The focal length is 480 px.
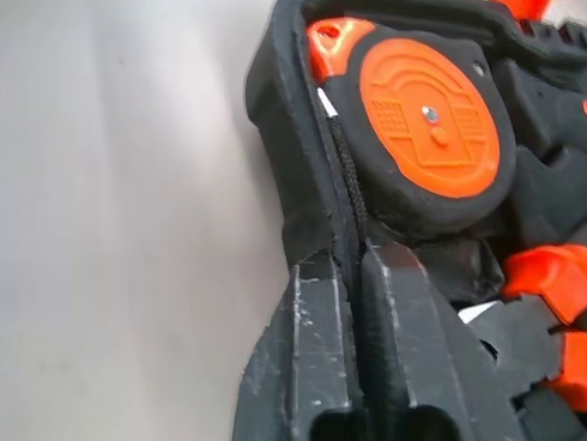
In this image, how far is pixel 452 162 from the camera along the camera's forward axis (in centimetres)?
10.2

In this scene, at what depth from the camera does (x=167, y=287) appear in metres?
0.109

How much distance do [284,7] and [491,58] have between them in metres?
0.065

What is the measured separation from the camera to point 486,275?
10.6 cm

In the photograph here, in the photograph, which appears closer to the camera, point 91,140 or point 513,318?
point 513,318

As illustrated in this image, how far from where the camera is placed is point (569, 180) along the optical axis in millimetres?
116

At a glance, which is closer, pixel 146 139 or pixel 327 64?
pixel 327 64

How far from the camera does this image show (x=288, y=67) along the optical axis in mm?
97

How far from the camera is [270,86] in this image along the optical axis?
0.102m

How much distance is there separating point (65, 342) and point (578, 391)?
106mm

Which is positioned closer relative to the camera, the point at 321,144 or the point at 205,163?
the point at 321,144

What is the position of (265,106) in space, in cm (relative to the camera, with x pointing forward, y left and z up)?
(10.5, 0.6, 2.5)

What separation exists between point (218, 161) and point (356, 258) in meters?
0.060

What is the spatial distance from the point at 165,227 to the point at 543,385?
0.091 metres

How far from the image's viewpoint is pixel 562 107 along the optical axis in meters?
0.126

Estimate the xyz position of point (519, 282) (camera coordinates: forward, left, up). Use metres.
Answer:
(0.105, -0.051, -0.014)

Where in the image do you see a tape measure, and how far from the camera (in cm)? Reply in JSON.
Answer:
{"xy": [431, 121], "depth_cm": 10.5}

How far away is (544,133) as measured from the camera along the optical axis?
119 mm
